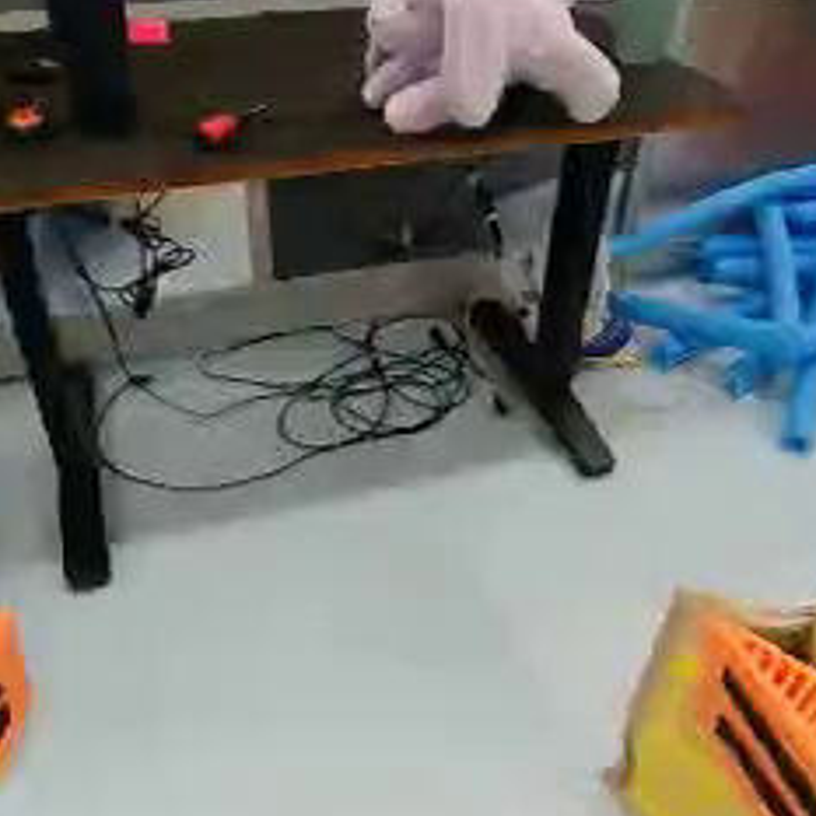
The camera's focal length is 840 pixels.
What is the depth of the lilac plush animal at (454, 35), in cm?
100.5
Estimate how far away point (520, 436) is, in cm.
159.7
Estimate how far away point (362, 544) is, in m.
1.38
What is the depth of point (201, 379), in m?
1.73
